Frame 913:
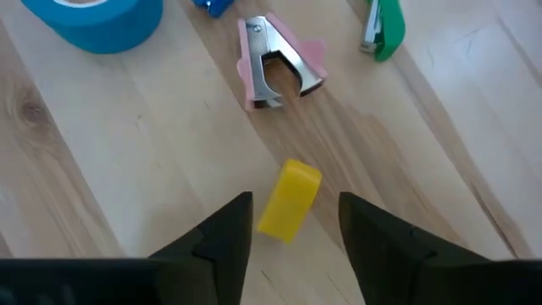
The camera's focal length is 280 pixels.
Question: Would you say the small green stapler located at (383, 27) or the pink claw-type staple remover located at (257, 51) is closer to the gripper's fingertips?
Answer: The pink claw-type staple remover.

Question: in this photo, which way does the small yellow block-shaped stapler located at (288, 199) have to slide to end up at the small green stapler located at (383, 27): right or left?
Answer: Right.

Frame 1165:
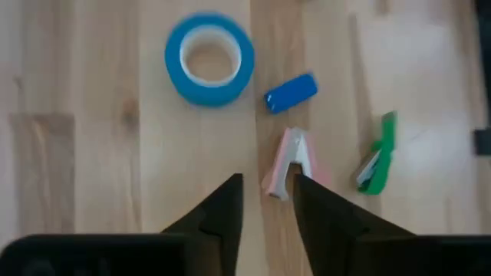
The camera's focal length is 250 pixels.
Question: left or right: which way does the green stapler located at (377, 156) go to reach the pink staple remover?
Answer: Left.

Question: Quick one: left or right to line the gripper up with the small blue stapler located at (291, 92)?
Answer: Right.

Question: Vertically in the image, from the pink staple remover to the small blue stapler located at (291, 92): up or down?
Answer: Up.

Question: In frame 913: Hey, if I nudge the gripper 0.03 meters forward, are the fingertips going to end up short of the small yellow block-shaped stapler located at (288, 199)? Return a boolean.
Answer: False

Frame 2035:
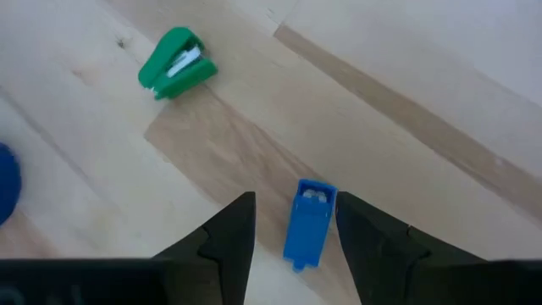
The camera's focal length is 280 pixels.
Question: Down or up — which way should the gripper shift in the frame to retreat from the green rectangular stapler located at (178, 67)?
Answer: Down.

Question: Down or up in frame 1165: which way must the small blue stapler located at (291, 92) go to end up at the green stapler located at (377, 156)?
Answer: Down.

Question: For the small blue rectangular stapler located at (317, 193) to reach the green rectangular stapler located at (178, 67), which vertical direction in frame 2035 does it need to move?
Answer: Up.

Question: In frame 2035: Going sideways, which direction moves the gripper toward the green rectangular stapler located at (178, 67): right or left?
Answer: Left.

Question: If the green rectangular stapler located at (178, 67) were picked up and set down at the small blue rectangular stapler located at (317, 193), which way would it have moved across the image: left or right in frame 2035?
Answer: Right.

